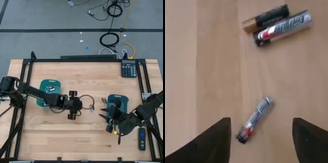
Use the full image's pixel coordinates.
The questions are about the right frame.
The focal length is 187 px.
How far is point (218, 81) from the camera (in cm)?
17.5
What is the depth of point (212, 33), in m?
0.186
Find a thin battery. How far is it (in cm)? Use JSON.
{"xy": [255, 119], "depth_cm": 15.6}
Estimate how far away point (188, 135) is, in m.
0.175
